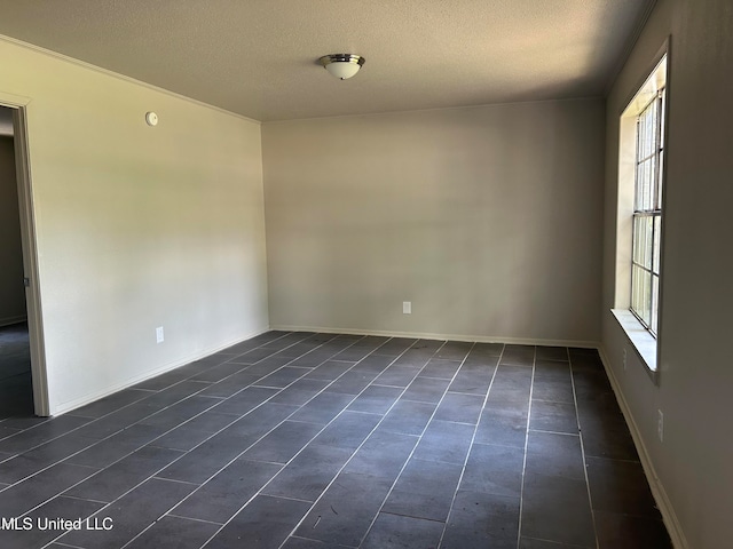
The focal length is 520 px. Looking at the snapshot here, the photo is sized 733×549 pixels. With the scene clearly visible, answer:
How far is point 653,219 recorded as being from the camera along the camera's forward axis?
9.98 feet

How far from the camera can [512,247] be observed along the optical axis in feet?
16.6

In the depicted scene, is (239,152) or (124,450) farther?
(239,152)

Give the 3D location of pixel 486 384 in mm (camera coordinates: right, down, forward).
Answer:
(890, 822, 3883)

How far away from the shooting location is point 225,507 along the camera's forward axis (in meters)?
2.26

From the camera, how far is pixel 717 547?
148 centimetres

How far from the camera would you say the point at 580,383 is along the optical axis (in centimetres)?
386

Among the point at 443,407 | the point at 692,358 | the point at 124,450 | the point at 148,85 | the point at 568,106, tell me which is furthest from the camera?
the point at 568,106

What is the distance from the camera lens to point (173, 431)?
3.08 meters

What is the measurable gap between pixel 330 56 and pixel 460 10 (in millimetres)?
1005

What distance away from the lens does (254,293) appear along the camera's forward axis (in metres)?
5.69

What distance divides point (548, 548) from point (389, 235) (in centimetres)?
381

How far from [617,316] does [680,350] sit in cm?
176

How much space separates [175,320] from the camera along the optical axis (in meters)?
4.47

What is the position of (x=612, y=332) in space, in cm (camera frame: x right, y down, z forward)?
(188, 44, 399)

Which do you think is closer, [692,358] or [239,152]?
[692,358]

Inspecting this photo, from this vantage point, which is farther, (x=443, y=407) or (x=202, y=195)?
(x=202, y=195)

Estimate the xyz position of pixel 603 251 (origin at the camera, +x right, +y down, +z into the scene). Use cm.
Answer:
(214, -21, 472)

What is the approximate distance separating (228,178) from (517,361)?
325 cm

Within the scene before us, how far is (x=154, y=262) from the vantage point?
4223 mm

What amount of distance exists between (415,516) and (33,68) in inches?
132

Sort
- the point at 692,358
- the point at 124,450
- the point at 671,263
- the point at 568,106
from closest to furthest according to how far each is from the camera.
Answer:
the point at 692,358 → the point at 671,263 → the point at 124,450 → the point at 568,106

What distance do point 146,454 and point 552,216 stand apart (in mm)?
3936
